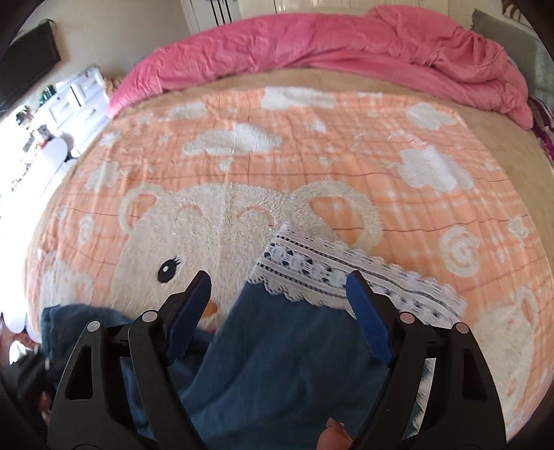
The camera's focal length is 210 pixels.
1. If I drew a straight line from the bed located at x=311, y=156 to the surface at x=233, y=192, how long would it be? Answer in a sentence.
They're about 117 mm apart.
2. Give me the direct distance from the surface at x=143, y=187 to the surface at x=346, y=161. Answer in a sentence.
The distance is about 319 mm.
